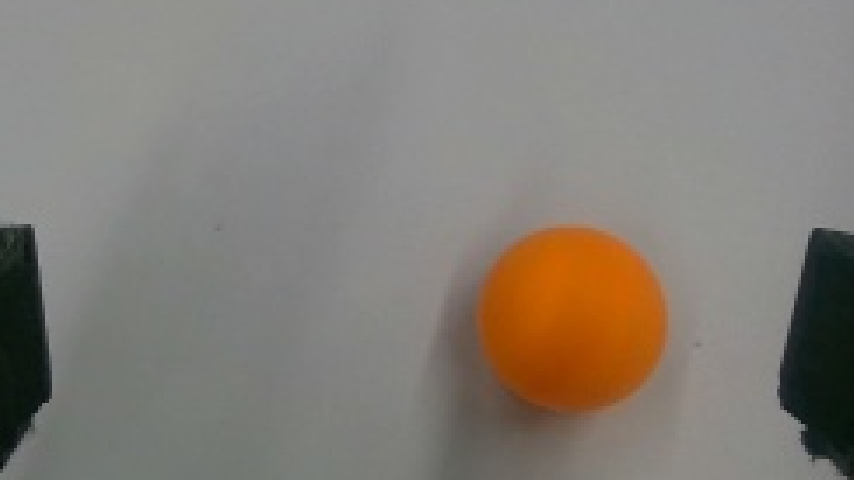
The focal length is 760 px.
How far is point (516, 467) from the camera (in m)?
0.178
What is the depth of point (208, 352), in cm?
20.2
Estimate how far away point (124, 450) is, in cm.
19.5
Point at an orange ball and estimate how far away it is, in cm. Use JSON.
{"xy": [572, 296], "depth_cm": 15.6}
